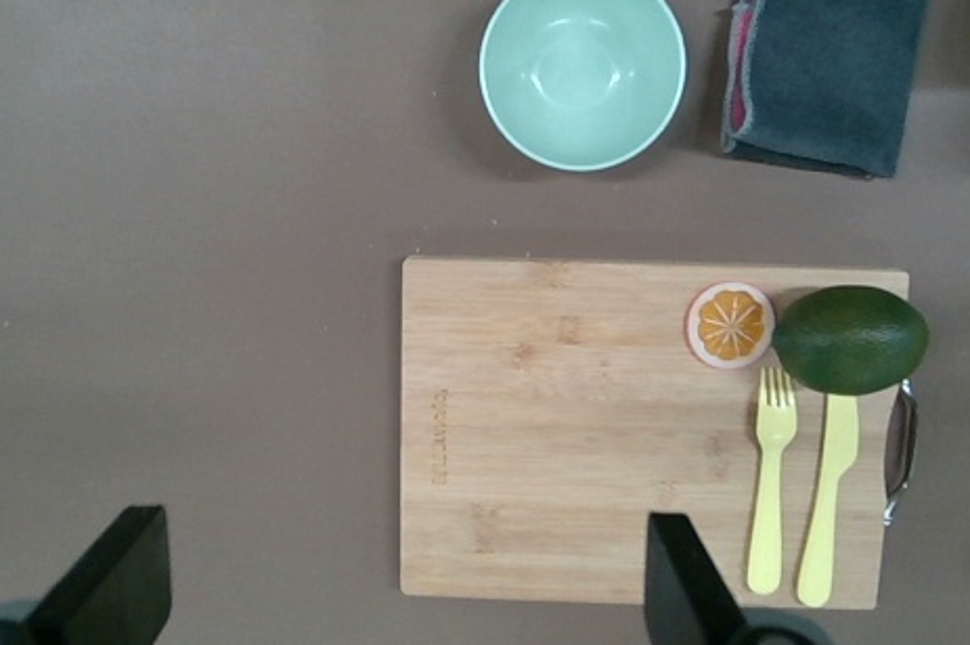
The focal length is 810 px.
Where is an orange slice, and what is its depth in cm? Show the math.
Pixel: (730, 317)
Endpoints: (729, 283), (729, 367)
Apparent span = 367 - 283 = 84 px
Actual span ≈ 5.5 cm
Distance from the camera = focal length · actual span / apparent span = 810 · 5.5 / 84 = 53.0 cm
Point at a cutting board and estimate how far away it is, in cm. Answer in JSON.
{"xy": [562, 411], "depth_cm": 54.0}
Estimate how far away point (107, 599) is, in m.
0.12
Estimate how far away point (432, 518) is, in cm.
55.5
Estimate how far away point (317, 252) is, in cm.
54.7
